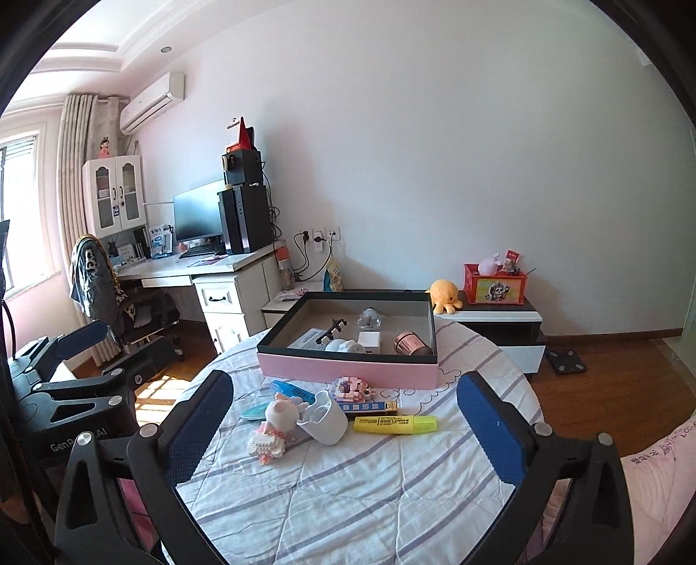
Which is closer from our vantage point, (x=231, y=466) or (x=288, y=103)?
(x=231, y=466)

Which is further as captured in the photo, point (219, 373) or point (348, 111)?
point (348, 111)

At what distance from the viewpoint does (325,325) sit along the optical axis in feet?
1.868

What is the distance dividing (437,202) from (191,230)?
1632mm

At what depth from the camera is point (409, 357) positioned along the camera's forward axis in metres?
0.355

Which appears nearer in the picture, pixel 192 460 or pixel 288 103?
pixel 192 460

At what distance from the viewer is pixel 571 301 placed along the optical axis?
1.306 meters

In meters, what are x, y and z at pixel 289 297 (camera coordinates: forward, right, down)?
(1.491, -0.299, -0.003)

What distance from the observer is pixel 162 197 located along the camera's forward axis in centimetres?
181.8

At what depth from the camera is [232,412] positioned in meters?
0.345

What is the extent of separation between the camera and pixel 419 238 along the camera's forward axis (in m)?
1.462

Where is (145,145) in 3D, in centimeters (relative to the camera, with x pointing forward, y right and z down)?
(168.1, -184.9, -142.2)

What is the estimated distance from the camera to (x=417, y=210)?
1.406m

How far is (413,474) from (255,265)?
4.291ft

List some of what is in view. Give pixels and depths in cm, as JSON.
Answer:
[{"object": "white charger", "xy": [370, 339], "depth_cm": 46.5}, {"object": "white cup", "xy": [324, 420], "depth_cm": 28.2}, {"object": "striped cloth", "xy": [348, 487], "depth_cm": 23.0}, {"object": "pig toy", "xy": [283, 411], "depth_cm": 28.4}, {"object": "low cabinet", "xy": [500, 315], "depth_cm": 115.6}, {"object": "yellow highlighter", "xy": [395, 424], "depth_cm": 29.6}]

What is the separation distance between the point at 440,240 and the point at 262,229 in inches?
40.45

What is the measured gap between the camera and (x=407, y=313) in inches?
22.69

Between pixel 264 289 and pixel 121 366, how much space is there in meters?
1.399
